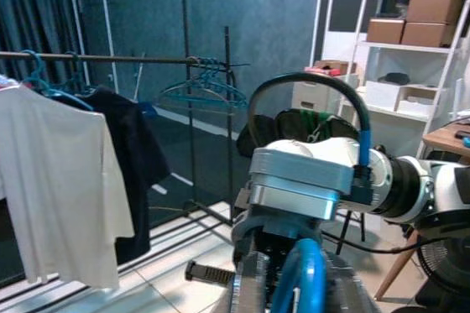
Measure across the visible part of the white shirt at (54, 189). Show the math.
Real span ≈ 36.0 cm
Edges: (8, 203), (119, 170)
Span in the image = sqrt((119 - 8)^2 + (203 - 170)^2) = 116 px
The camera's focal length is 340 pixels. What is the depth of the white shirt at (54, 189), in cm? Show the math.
Depth = focal length * real span / span in the image = 340 * 36.0 / 116 = 105.5 cm
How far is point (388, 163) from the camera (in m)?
0.347
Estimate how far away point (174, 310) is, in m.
1.292
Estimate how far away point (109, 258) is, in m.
1.180
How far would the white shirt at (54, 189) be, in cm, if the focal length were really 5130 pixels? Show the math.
Depth = focal length * real span / span in the image = 5130 * 36.0 / 116 = 1592.1 cm
